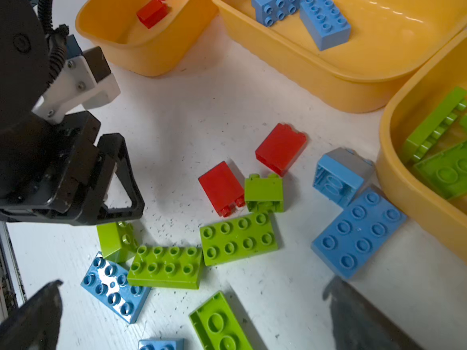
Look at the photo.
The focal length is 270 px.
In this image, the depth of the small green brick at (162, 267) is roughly 23.3cm.
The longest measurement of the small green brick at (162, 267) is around 6.4cm.
